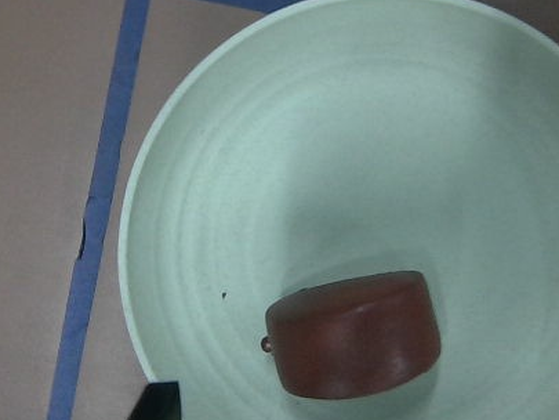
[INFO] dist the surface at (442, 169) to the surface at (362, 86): 4.5 cm
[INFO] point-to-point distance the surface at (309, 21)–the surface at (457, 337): 13.6 cm
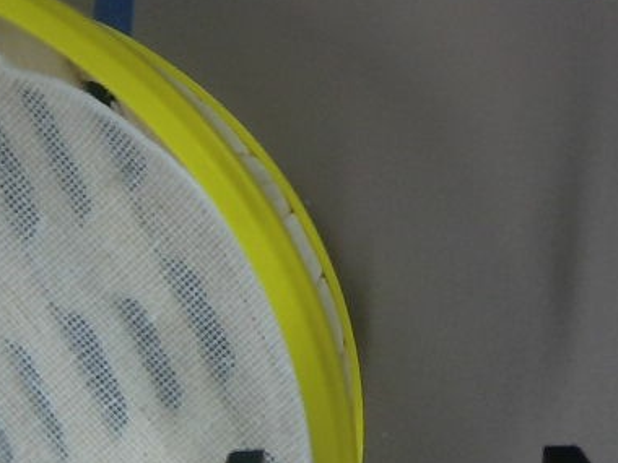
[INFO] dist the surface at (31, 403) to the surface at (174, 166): 6.8 cm
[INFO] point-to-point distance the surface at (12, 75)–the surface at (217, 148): 5.8 cm
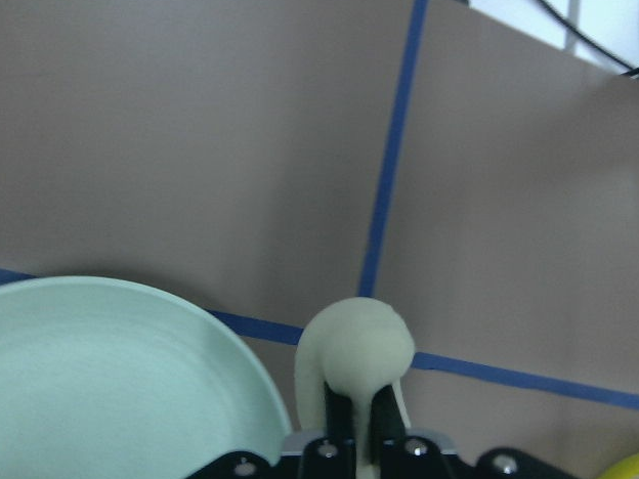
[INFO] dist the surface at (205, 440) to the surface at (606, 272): 28.6 cm
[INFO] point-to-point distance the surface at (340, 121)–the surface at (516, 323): 17.0 cm
